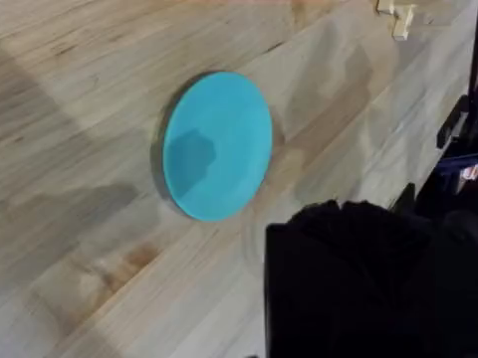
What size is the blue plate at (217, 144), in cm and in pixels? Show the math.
True size: about 11.4 cm
Opposite edges: (217, 72), (217, 220)
Apparent size = 220 - 72 = 148 px
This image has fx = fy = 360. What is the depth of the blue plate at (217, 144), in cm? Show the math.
Distance from the camera = focal length * true size / apparent size = 360 * 11.4 / 148 = 27.7 cm
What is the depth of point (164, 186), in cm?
25.4
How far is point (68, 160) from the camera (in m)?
0.199
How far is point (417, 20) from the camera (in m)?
0.551
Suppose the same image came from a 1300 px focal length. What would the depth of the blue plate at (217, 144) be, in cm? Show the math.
Distance from the camera = focal length * true size / apparent size = 1300 * 11.4 / 148 = 100.1 cm
